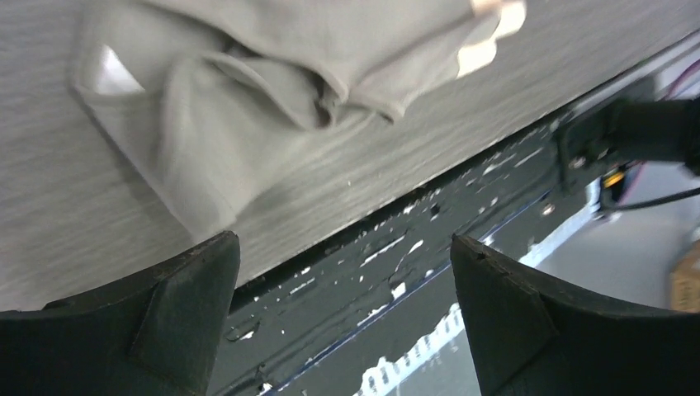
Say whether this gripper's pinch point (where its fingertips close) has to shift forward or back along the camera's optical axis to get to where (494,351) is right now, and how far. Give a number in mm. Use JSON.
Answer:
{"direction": "back", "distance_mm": 44}

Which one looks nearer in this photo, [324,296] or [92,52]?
[92,52]

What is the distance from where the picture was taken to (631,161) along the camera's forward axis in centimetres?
35.1

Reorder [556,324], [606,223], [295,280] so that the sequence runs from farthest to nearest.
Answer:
[606,223], [295,280], [556,324]

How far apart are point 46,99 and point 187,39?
61mm

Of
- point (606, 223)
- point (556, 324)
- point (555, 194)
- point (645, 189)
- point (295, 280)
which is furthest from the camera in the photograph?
point (645, 189)

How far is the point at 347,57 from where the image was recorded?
0.178m

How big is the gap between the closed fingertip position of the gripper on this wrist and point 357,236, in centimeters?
8.1

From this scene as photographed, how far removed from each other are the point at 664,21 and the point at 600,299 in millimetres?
497

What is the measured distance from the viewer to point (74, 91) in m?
0.144

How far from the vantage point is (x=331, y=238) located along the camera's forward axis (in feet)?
0.722

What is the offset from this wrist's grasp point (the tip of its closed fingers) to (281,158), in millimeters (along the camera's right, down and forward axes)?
(-34, -40, 44)

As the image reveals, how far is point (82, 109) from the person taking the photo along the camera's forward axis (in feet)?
0.480

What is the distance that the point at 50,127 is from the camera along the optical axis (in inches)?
5.59

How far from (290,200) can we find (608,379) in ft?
0.535

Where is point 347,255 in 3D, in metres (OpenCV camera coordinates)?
(-0.001, 0.035, 0.227)

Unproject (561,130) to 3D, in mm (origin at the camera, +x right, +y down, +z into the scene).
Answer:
(194, -64, 324)

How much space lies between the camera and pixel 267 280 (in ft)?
0.662

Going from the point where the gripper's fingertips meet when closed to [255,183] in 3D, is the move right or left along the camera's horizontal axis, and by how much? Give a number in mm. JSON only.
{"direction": "left", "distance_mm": 47}

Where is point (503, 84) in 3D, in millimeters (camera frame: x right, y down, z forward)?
(120, -91, 278)

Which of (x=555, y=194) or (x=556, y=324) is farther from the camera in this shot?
(x=555, y=194)

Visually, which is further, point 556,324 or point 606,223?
point 606,223

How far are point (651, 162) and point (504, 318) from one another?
349 millimetres

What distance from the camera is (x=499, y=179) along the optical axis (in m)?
0.294

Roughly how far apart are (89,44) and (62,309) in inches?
4.84

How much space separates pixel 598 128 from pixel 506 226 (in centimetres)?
14.7

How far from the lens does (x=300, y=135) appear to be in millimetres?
196
